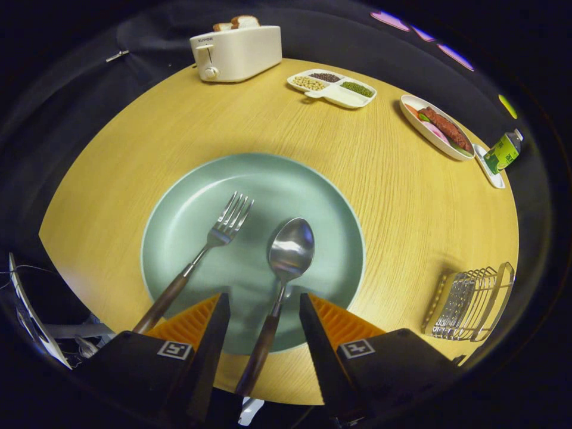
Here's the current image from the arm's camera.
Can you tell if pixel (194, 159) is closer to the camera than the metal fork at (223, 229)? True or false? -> false
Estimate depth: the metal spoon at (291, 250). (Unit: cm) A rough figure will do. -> approx. 17 cm
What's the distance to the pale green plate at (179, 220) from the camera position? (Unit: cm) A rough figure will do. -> approx. 18 cm
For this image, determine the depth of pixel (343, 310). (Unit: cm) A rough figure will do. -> approx. 11 cm
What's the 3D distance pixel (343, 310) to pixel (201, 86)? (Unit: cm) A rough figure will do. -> approx. 51 cm
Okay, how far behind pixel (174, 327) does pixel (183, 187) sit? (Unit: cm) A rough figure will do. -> approx. 10 cm
